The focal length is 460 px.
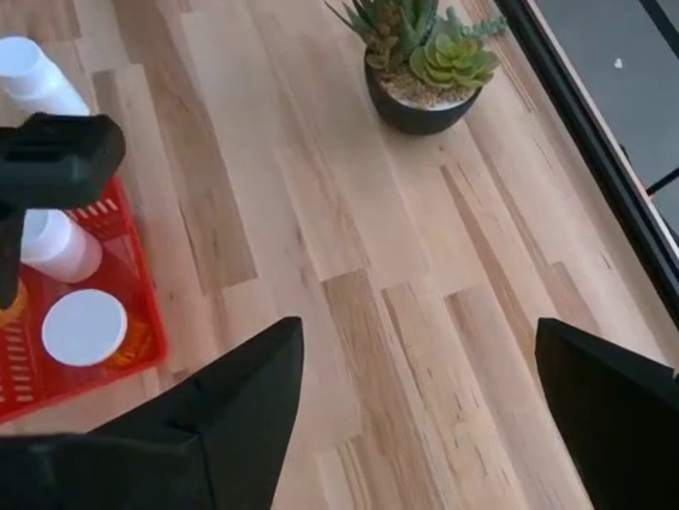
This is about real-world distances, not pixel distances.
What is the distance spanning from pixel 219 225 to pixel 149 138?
0.341 ft

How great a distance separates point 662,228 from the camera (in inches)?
14.98

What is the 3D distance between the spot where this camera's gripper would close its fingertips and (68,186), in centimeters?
15.6

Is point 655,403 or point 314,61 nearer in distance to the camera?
point 655,403

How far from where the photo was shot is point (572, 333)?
0.089m

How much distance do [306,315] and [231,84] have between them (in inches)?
8.90

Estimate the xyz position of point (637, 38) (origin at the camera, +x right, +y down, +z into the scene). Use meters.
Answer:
(1.118, -0.813, 1.621)

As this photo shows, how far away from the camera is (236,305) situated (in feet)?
1.190

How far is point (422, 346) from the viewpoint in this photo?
0.356 m

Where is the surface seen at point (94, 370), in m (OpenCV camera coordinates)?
(-0.173, 0.082, 0.341)

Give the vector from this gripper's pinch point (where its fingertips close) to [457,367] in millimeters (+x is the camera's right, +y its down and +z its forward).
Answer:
(72, 69, 244)

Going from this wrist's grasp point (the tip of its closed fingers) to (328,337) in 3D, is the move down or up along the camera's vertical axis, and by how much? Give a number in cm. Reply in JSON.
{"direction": "down", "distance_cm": 4.5}

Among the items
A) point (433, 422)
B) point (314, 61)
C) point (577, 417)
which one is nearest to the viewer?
point (577, 417)

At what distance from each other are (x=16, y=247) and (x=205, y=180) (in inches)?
6.77

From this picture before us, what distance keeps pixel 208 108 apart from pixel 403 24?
188 mm

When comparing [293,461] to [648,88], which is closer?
[293,461]

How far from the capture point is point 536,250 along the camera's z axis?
0.385 m

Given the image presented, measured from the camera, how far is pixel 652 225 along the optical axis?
0.381 meters

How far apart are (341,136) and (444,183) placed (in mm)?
102

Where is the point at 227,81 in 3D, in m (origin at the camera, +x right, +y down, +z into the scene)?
(-0.102, -0.159, 0.431)

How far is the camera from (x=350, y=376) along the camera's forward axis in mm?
347

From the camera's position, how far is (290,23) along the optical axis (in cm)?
45.7

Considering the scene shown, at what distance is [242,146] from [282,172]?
42 mm

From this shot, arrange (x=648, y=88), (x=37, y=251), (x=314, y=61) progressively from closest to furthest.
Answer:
1. (x=37, y=251)
2. (x=314, y=61)
3. (x=648, y=88)

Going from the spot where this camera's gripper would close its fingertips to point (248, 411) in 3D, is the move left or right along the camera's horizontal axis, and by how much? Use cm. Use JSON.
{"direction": "left", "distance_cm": 3.5}

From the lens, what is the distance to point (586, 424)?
0.265 ft
